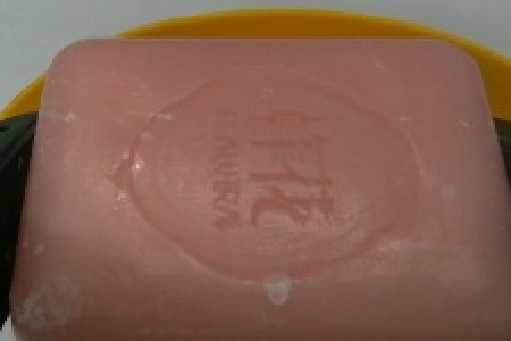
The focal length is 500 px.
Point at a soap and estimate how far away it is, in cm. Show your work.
Position in the image: (269, 214)
Edge pixels: (26, 198), (509, 198)
Apparent size = 509 - 26 = 483 px
Physical size: about 7.5 cm
Distance from the camera = focal length * physical size / apparent size = 500 * 7.5 / 483 = 7.8 cm
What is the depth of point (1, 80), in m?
0.178
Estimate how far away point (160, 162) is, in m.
0.076
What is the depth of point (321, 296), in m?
0.068
